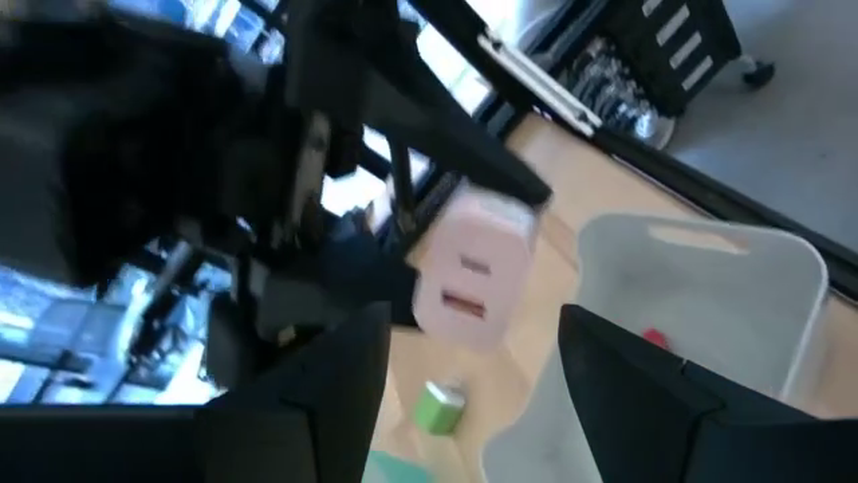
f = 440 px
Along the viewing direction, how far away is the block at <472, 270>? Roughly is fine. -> 0.12 m
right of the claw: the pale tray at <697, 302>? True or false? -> true
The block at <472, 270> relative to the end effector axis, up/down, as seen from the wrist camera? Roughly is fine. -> up: 0.01 m
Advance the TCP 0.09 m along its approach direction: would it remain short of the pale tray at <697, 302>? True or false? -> true
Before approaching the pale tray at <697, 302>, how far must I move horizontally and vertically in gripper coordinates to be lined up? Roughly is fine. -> right: 0.17 m and down: 0.08 m
